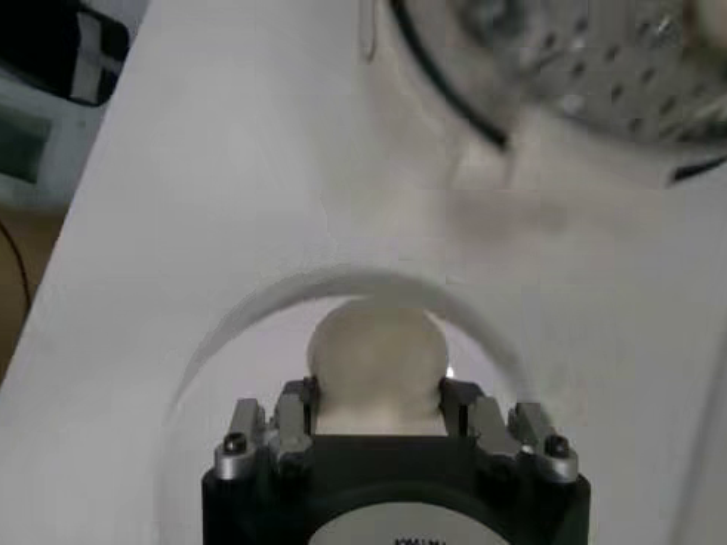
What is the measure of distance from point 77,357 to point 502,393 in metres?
0.36

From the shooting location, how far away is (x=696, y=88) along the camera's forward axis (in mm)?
310

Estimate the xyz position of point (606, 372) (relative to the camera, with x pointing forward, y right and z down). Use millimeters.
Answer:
(447, 223, 92)

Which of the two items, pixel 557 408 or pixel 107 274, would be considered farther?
pixel 557 408

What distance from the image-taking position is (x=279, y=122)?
420 mm

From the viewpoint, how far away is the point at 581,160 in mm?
239

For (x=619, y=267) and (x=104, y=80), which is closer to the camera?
(x=619, y=267)

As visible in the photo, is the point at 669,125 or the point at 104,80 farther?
the point at 104,80

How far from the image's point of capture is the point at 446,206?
435mm

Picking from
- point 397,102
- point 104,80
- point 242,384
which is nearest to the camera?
point 242,384

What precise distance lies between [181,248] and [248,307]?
75 mm

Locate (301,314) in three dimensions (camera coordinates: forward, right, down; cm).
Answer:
(38.9, -5.0, 3.4)

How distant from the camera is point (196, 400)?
14.95 inches

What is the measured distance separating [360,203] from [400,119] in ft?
0.28

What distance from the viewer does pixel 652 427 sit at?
0.45m

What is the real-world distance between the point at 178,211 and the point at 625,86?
0.34m

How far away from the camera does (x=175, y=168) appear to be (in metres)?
0.41

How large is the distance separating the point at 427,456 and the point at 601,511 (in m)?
0.38

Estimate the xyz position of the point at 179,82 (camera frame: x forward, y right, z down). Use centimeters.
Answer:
(41.1, -15.8, -16.3)

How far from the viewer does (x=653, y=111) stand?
1.003 ft

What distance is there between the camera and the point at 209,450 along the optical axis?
1.279ft

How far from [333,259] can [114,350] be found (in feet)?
0.64

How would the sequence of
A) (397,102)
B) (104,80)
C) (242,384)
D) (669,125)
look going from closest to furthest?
(669,125) → (242,384) → (397,102) → (104,80)
